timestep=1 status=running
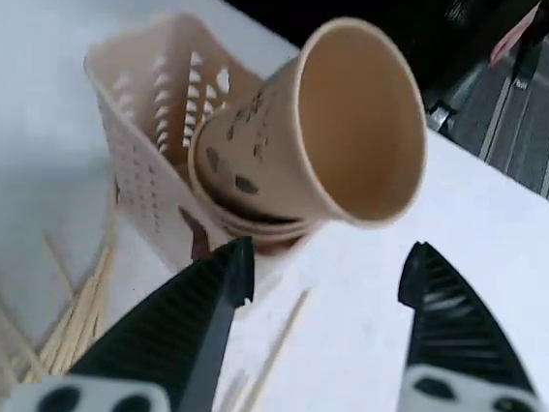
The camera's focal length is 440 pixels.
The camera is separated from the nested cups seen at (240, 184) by 7.2 inches.
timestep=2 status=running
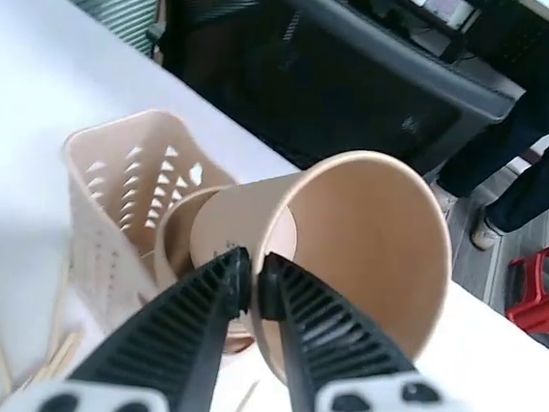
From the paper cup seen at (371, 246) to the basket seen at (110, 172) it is 6.9 inches.
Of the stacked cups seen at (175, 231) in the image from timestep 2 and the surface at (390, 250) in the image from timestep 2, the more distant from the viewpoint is the stacked cups seen at (175, 231) in the image from timestep 2.
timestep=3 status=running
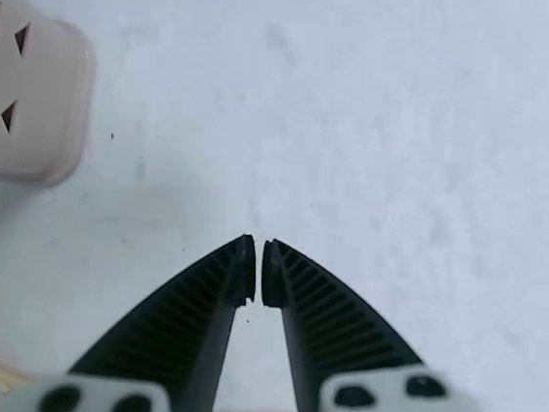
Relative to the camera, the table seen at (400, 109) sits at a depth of 7.3 inches.
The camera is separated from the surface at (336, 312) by 4.0 inches.
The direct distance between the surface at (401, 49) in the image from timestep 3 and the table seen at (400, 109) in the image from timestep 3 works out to 1.0 inches.
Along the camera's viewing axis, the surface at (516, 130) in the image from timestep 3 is 7.1 inches out.
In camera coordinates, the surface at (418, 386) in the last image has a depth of 3.1 inches.
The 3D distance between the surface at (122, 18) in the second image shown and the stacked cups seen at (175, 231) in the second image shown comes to 39.7 inches.
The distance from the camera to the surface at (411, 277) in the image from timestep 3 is 7.3 inches.
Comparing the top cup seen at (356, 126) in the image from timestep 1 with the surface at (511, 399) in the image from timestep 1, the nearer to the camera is the surface at (511, 399) in the image from timestep 1.
